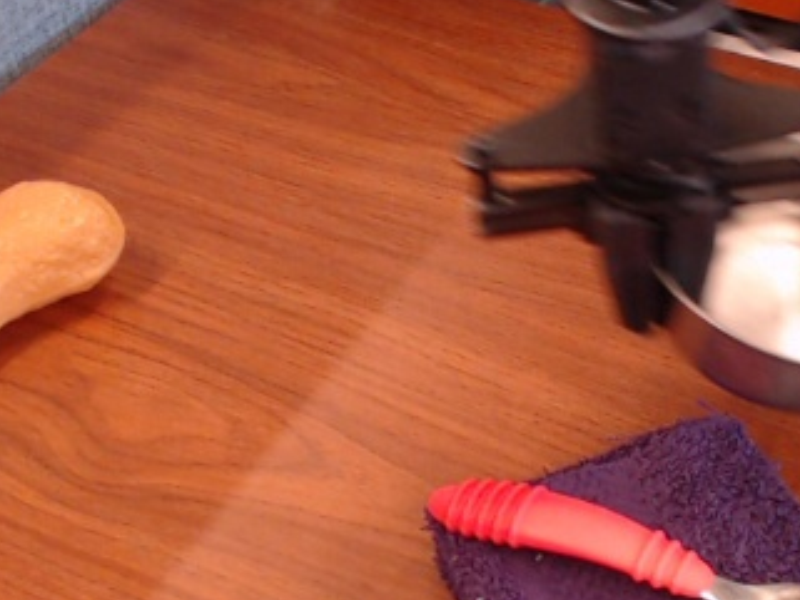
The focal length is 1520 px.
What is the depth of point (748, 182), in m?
0.412
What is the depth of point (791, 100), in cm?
40.1
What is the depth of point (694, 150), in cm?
39.2
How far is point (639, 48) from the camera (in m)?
0.366
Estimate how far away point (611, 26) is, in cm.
35.5
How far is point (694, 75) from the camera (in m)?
0.375
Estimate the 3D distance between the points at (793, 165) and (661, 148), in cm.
4.3
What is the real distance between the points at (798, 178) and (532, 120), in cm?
7.4
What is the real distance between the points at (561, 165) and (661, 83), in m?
0.036
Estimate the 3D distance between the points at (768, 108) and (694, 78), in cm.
3.3
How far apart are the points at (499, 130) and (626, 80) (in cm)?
4.5
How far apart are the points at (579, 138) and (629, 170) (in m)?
0.023
